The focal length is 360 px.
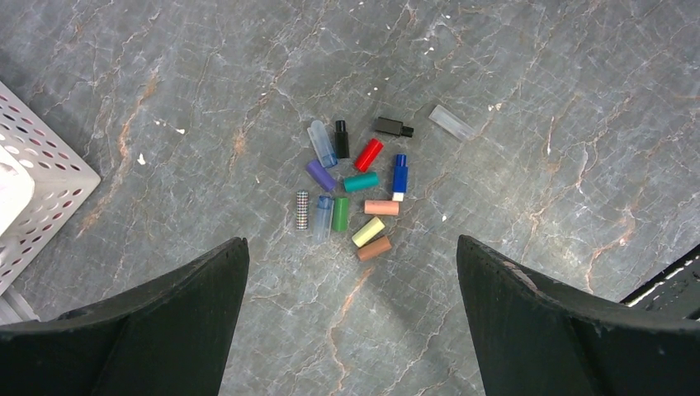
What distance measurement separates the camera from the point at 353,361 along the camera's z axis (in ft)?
1.105

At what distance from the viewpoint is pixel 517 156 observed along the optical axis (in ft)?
1.047

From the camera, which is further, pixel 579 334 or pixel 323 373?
pixel 323 373

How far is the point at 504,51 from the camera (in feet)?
1.032

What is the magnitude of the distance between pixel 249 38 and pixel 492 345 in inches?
12.60

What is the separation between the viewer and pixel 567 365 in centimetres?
7.1

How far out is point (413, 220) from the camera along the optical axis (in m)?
0.327

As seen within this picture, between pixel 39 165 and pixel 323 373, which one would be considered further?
pixel 323 373

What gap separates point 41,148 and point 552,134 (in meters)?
0.441

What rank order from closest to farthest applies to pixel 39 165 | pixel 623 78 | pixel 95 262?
pixel 39 165 → pixel 623 78 → pixel 95 262

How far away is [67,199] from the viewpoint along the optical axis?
312mm

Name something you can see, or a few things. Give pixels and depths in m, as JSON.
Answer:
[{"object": "pen caps", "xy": [361, 183], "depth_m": 0.317}]

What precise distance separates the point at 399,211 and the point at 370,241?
0.039m

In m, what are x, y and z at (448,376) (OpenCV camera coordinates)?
(0.087, 0.167, 0.333)

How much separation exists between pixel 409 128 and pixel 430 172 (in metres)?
0.044

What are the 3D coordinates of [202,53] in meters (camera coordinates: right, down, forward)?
(-0.141, -0.135, 0.327)

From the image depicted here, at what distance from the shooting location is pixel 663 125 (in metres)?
0.312

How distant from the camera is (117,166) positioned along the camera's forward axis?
1.105ft
